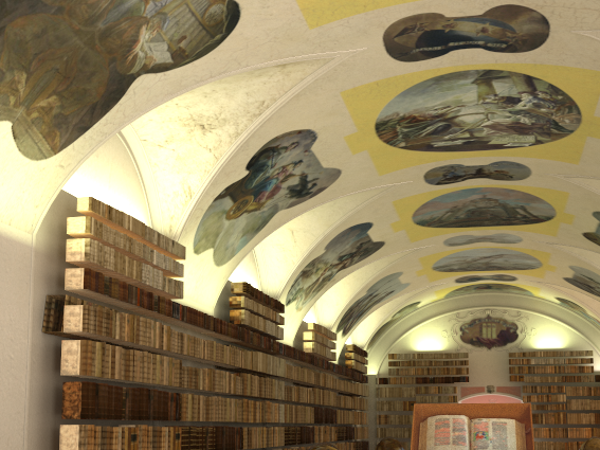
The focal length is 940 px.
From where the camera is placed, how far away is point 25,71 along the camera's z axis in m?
10.5

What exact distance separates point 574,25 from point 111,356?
8025 mm

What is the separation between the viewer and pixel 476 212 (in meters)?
25.6

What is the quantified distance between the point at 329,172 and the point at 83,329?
27.1 ft

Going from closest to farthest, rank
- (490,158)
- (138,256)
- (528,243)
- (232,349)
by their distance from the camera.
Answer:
1. (138,256)
2. (232,349)
3. (490,158)
4. (528,243)

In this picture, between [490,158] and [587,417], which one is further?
[587,417]

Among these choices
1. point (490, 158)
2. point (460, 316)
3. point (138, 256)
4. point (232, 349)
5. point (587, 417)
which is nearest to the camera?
point (138, 256)

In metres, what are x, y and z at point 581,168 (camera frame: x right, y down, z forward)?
(6.02, -1.19, 20.17)

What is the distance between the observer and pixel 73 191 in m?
13.6

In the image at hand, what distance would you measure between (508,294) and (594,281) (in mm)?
8934

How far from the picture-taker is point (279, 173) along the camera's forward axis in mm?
17985

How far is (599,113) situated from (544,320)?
79.9 feet

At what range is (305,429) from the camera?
25651mm

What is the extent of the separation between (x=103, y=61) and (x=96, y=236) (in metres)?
2.50

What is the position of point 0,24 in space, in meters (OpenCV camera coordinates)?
(-3.05, -2.03, 9.72)

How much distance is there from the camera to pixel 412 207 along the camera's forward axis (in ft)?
79.2

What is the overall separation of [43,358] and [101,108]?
133 inches

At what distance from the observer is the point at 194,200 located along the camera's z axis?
16.3 meters

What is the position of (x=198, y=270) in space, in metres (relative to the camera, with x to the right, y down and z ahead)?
(-1.97, 0.89, 18.15)

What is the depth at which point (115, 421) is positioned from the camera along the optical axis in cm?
1458

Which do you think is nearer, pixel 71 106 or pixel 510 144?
pixel 71 106

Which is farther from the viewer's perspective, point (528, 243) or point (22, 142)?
point (528, 243)

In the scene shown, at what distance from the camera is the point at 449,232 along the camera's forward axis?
91.5 feet
